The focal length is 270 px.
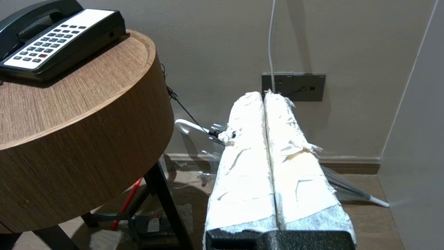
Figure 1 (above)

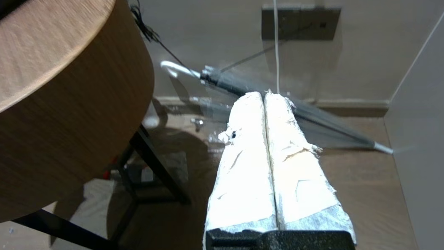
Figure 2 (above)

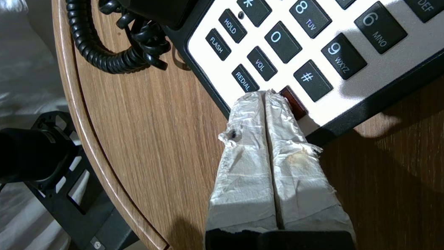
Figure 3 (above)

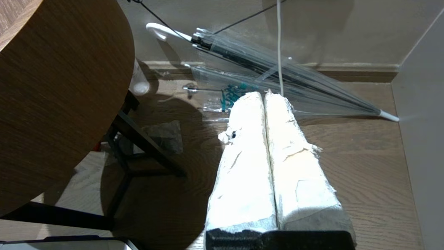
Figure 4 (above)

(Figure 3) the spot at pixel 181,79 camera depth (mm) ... 196
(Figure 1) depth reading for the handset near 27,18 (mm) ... 488
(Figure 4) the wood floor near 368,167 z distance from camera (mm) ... 715
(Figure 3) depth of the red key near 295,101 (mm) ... 118
